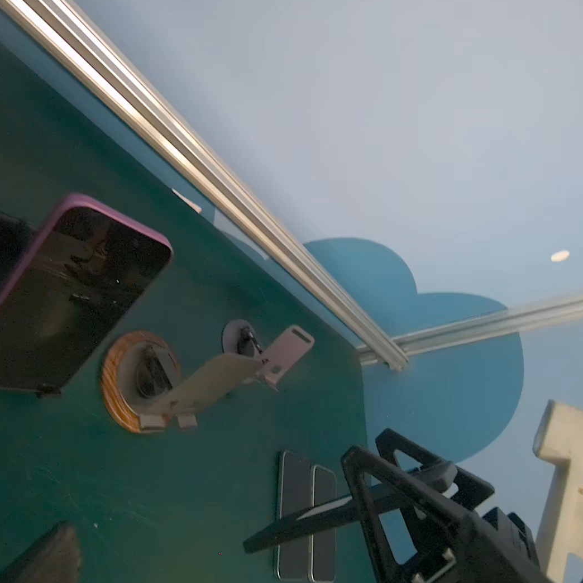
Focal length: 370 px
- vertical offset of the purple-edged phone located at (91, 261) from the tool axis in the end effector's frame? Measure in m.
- Shift 0.021 meters up.
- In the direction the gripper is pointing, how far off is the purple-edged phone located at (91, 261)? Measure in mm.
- Around 141 millimeters to go.
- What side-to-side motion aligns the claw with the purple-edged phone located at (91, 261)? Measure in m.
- Approximately 0.096 meters to the left.
